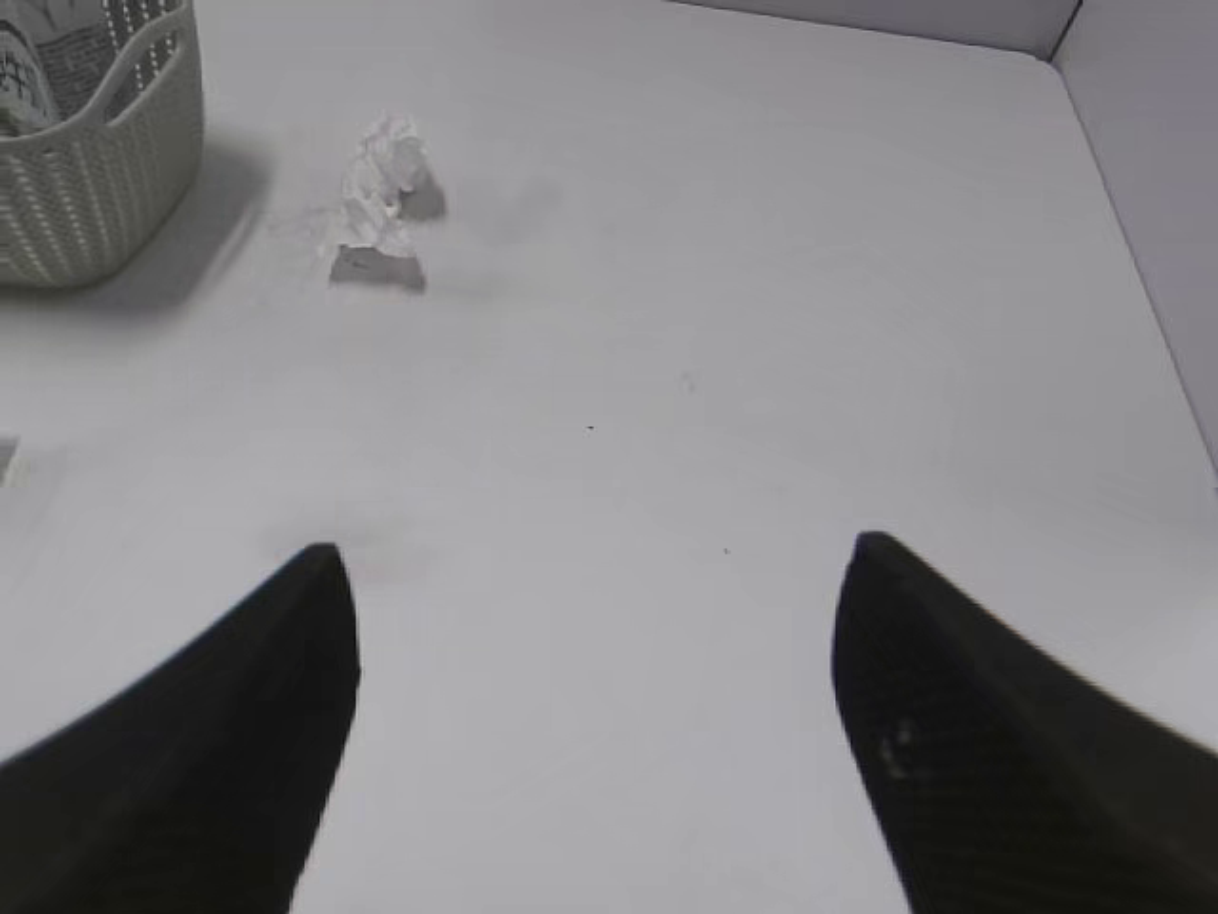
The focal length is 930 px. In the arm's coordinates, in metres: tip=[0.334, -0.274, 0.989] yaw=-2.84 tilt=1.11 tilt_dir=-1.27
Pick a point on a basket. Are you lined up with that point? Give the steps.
Basket: at (90, 185)
Going straight down, the gripper lands: below the picture
Gap right in the picture ≈ -0.200 m
Gap up in the picture ≈ 0.261 m
Picture right, in the arm's axes = (cos(yaw), sin(yaw)) = (cos(-2.84), sin(-2.84)) = (-0.955, -0.297)
Picture up, in the arm's axes = (-sin(yaw), cos(yaw)) = (0.297, -0.955)
Move = gap right · picture right + gap up · picture up = -0.200 · (-0.955, -0.297) + 0.261 · (0.297, -0.955) = (0.269, -0.190) m
Goal = tip + move = (0.334, -0.274) + (0.269, -0.190) = (0.603, -0.464) m
Length of the move = √(0.269² + (-0.190)²) = 0.329 m
Lined up (within 0.02 m)? 0.329 ≥ 0.02, so no
